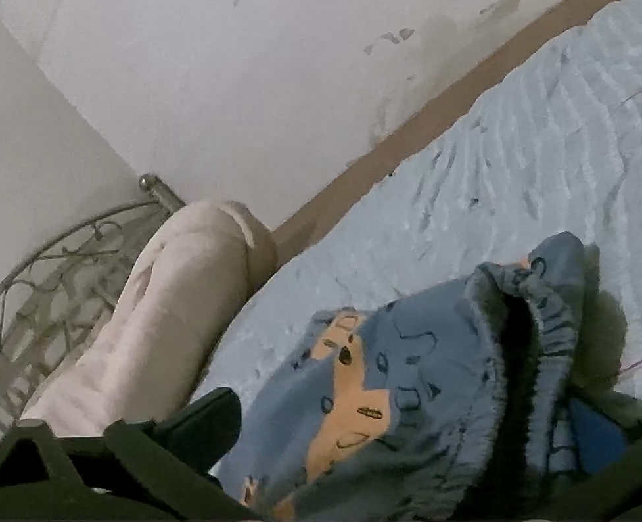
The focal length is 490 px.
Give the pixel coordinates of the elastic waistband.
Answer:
[529,319]

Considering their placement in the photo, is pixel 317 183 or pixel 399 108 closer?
pixel 399 108

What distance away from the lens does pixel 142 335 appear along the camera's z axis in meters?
0.754

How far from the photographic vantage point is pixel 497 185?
35.0 centimetres

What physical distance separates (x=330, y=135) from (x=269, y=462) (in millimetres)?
1484

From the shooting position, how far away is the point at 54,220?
1.682m

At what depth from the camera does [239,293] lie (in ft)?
3.328

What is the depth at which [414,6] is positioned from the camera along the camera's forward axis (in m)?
1.243

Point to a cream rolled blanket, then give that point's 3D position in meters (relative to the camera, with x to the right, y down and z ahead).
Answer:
[172,319], at (-0.255, 0.098, 0.807)

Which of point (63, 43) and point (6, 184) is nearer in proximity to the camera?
point (6, 184)

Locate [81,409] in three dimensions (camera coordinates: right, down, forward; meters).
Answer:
(-0.363, 0.213, 0.645)

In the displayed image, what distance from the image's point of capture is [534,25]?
1.047 m

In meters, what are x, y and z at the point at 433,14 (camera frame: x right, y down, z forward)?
(0.295, -0.699, 1.233)

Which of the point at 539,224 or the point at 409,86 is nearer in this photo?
the point at 539,224

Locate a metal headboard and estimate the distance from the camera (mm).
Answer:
[29,294], 1506 mm

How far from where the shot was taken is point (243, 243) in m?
1.084

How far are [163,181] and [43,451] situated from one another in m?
2.082

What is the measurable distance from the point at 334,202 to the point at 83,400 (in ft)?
2.810

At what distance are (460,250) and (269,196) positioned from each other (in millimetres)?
1590

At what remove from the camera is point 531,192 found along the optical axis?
294 mm

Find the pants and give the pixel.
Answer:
(389,394)
